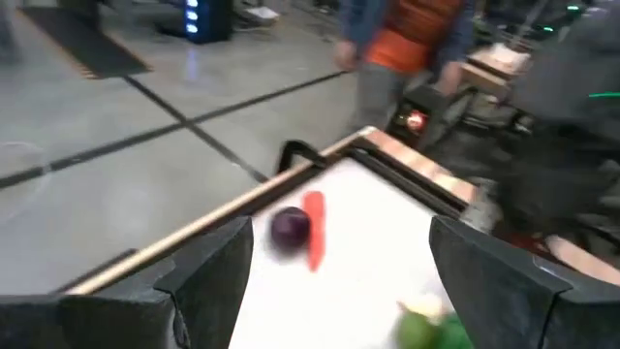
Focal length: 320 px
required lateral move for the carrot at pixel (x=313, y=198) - left
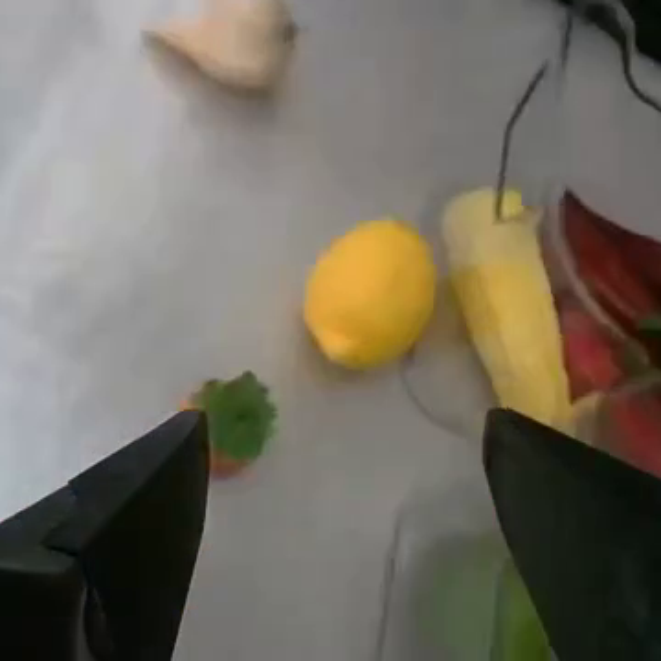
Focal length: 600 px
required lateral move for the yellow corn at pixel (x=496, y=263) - right
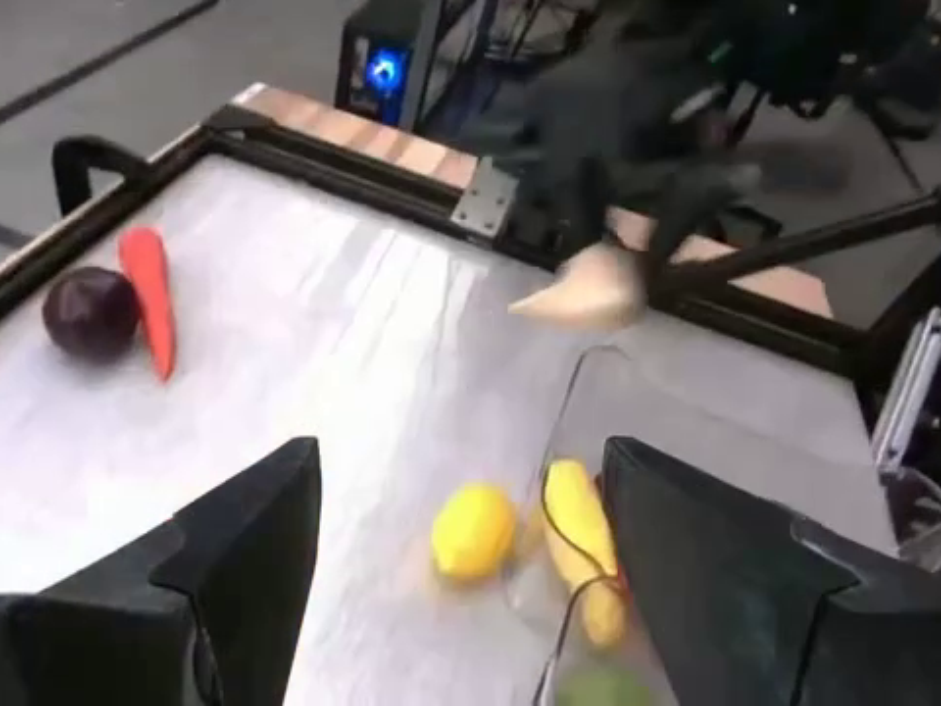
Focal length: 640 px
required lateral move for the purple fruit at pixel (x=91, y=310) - left
